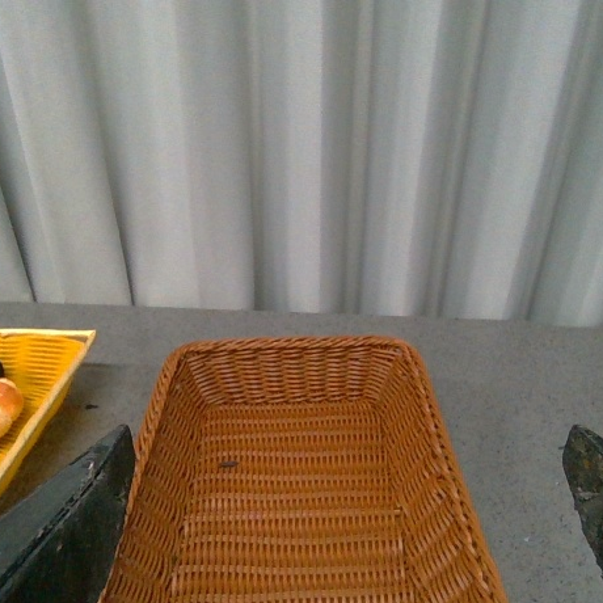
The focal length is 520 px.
| fingertips → the basket at x=299, y=498 | 13.4 in. |
